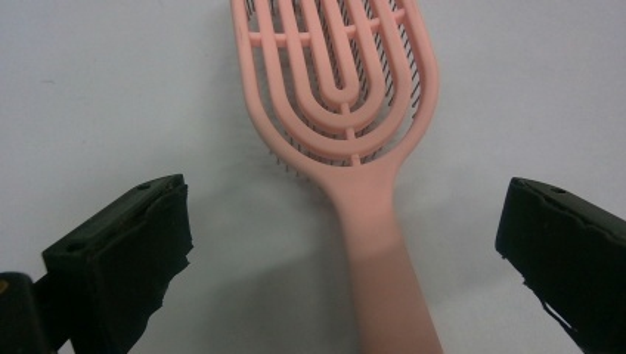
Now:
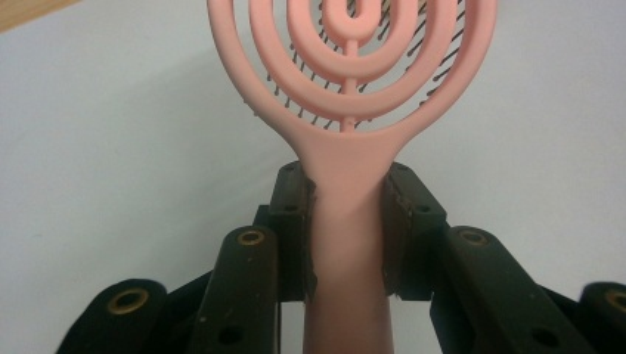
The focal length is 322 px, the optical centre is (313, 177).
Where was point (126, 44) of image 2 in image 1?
out of view
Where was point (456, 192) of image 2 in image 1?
[601, 127]
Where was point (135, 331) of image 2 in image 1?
on the gripper
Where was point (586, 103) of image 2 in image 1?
out of view
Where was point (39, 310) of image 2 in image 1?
[31, 166]
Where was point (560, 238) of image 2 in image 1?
out of view
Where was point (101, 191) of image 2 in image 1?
[132, 42]
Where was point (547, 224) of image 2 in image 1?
out of view
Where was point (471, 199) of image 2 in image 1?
[621, 140]
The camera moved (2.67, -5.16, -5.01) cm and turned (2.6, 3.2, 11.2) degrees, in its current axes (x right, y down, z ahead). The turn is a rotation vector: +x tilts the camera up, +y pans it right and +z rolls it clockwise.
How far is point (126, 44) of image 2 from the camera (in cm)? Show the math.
In image 1: out of view, so can't triangulate
Depth by eye ≈ 25.4 cm
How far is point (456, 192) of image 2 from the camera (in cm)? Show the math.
In image 1: (601, 127)
Lens distortion: small
Without the rotation = (601, 127) rotated by (-2.6, -3.2, -11.2) degrees = (555, 94)
Shift in x = 555 - 456 = 99 px
Pixels from centre = 555 - 313 = 242 px
Depth = (focal length × move right - pixels from centre × move ahead) / shift = (322 × 2.67 - 242 × (-5.01)) / 99 = (859.74 - (-1212.42)) / 99 = 2072.16 / 99 = 20.9 cm
